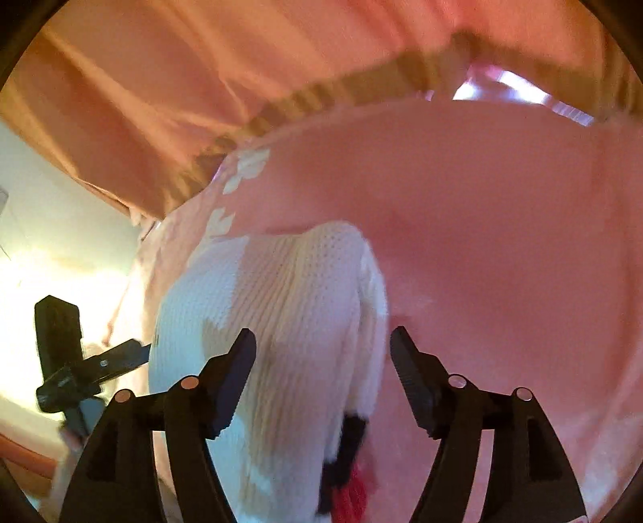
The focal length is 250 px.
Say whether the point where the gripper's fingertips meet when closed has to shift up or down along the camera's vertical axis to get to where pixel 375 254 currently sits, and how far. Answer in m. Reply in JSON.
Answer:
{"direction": "up", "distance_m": 0.051}

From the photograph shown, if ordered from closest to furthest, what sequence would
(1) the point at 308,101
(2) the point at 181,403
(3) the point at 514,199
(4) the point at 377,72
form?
(2) the point at 181,403, (3) the point at 514,199, (4) the point at 377,72, (1) the point at 308,101

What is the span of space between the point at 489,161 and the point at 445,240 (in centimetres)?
11.6

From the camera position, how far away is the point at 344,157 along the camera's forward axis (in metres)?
0.308

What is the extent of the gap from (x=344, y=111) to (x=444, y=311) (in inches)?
12.94

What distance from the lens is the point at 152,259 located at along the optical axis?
49.2 centimetres

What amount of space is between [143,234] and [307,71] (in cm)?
60.9

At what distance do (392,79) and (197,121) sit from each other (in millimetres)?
319

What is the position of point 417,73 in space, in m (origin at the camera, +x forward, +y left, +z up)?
(0.250, -0.128, 0.272)

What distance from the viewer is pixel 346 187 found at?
28.5 cm

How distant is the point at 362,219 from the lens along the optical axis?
25.6 cm

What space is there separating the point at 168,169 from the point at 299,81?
325mm

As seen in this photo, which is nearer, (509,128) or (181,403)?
(181,403)

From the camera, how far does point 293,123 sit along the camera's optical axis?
1.216 feet

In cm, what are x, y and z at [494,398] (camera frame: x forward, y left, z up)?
(6.6, -6.1, -4.7)

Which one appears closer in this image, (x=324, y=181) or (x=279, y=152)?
(x=324, y=181)

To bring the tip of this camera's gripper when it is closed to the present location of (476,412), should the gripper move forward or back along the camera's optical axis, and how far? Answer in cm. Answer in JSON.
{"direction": "back", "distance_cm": 7.1}

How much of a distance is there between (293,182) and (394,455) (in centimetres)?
34.0

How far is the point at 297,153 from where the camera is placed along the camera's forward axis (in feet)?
1.175

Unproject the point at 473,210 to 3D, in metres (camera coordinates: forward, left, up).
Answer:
(0.202, -0.140, 0.056)

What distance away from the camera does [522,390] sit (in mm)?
62

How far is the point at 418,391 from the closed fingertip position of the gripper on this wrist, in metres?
0.061

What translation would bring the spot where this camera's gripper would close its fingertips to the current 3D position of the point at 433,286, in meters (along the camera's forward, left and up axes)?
(0.065, -0.089, 0.022)

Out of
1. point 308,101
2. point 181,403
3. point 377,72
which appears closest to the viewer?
point 181,403

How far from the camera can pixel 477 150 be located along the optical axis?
22.2cm

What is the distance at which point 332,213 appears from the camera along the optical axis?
0.278 metres

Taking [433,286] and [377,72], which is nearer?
[433,286]
